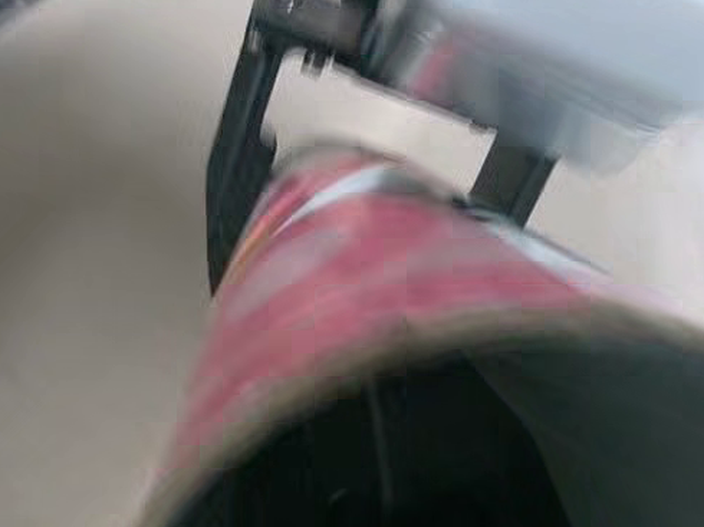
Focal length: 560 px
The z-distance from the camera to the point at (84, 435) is 15.3 cm.
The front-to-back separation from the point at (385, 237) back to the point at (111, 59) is 16.8 cm.
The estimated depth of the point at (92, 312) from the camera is 17.4 cm.
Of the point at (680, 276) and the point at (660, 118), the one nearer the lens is the point at (660, 118).
